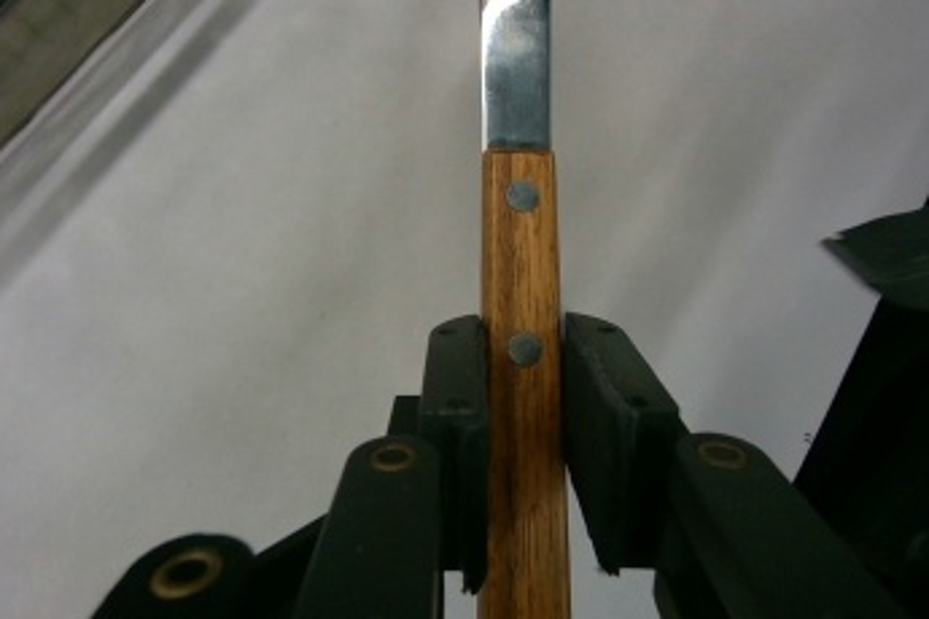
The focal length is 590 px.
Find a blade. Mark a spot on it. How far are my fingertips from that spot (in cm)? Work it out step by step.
Where the fingertips would meet: at (523, 362), depth ~ 11.4 cm
Blade: at (526, 52), depth ~ 9.5 cm
Ahead = object depth - fingertip depth = 9.5 - 11.4 = -1.9 cm
Right of the fingertips ~ -0.1 cm
Down from the fingertips ~ -5.2 cm
Distance = sqrt(ahead**2 + right**2 + down**2) = sqrt((-1.9)**2 + (-0.1)**2 + (-5.2)**2) = 5.5 cm
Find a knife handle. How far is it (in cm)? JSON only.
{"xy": [523, 604], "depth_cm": 8.2}
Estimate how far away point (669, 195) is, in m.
0.19
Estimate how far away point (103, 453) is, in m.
0.15
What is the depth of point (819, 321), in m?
0.19
